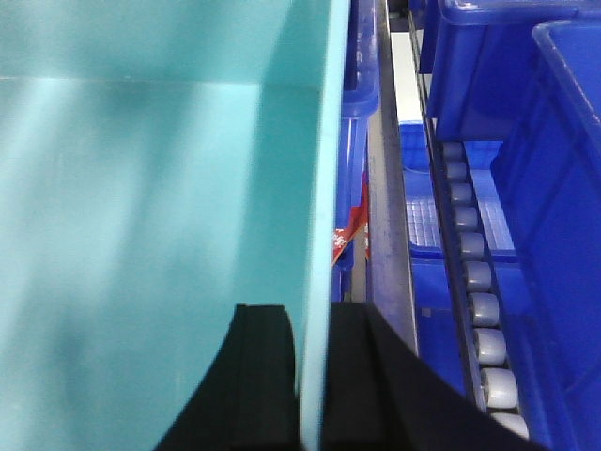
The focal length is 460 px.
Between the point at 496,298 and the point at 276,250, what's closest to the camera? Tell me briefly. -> The point at 276,250 sits closer.
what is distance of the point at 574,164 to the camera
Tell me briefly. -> I'd estimate 0.359 meters.
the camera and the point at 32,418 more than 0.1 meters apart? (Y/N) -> Y
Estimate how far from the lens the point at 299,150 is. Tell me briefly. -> Looks like 0.230 meters.
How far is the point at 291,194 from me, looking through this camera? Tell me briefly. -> Roughly 0.227 meters from the viewpoint.
